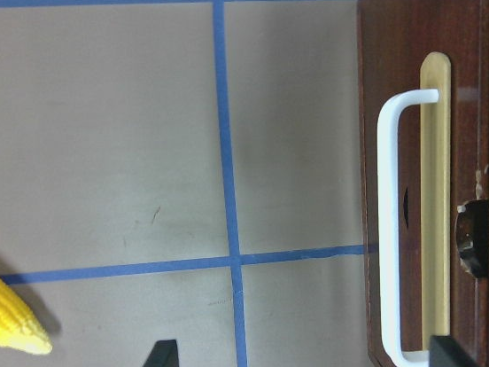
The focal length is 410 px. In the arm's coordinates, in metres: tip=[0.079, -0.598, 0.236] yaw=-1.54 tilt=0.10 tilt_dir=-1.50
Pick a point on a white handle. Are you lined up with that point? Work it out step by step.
White handle: at (413, 362)
Where the gripper would land: (260, 233)
Gap right in the picture: about 0.079 m
Gap up in the picture: about -0.049 m
Picture right, in the arm's axes = (cos(yaw), sin(yaw)) = (cos(-1.54), sin(-1.54)) = (0.031, -1.000)
Picture up, in the arm's axes = (-sin(yaw), cos(yaw)) = (1.000, 0.031)
Move = gap right * picture right + gap up * picture up = 0.079 * (0.031, -1.000) + (-0.049) * (1.000, 0.031) = (-0.047, -0.081) m
Goal = tip + move = (0.079, -0.598) + (-0.047, -0.081) = (0.032, -0.679) m
Distance to move = sqrt((-0.047)^2 + (-0.081)^2) = 0.094 m
Lined up (within 0.02 m)? 0.094 >= 0.02, so no
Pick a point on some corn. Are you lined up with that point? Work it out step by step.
Corn: at (11, 325)
Where the gripper would land: (260, 233)
Gap right in the picture: about -0.220 m
Gap up in the picture: about -0.069 m
Picture right, in the arm's axes = (cos(yaw), sin(yaw)) = (cos(-1.54), sin(-1.54)) = (0.031, -1.000)
Picture up, in the arm's axes = (-sin(yaw), cos(yaw)) = (1.000, 0.031)
Move = gap right * picture right + gap up * picture up = -0.220 * (0.031, -1.000) + (-0.069) * (1.000, 0.031) = (-0.076, 0.218) m
Goal = tip + move = (0.079, -0.598) + (-0.076, 0.218) = (0.003, -0.380) m
Distance to move = sqrt((-0.076)^2 + 0.218^2) = 0.231 m
Lined up (within 0.02 m)? 0.231 >= 0.02, so no
